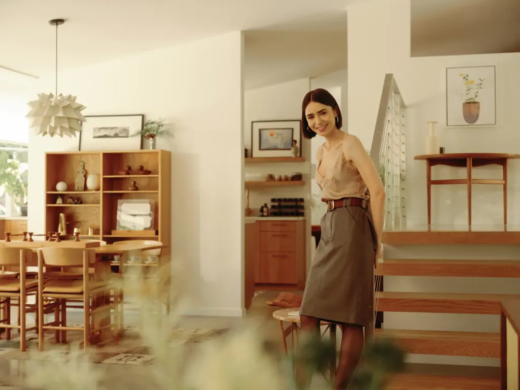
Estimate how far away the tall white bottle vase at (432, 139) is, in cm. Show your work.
Edges: (432, 121), (432, 154)
Real span ≈ 31.8 cm
Span in pixels = 154 − 121 = 33 px
Focal length ≈ 600 px
Distance = focal length × real span ÷ span in pixels = 600 × 31.8 ÷ 33 = 578.2 cm
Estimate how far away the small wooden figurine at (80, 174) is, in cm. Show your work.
Edges: (82, 160), (79, 191)
Real span ≈ 35.6 cm
Span in pixels = √((82 − 79)² + (191 − 160)²) = 31 px
Distance = focal length × real span ÷ span in pixels = 600 × 35.6 ÷ 31 = 689.0 cm
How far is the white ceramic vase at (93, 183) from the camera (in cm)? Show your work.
Edges: (92, 173), (92, 190)
Real span ≈ 19.4 cm
Span in pixels = 190 − 173 = 17 px
Distance = focal length × real span ÷ span in pixels = 600 × 19.4 ÷ 17 = 684.7 cm
